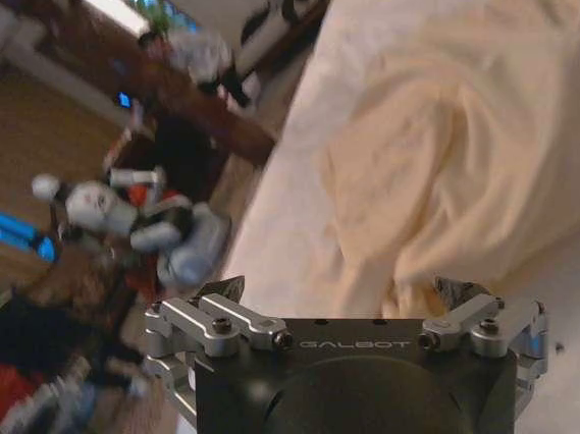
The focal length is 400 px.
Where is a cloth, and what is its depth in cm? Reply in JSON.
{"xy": [202, 54], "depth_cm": 378.5}
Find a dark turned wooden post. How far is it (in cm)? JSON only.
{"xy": [107, 49], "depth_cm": 86.0}
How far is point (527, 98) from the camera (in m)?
0.298
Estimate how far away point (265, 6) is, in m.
4.091
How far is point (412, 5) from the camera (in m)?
0.675
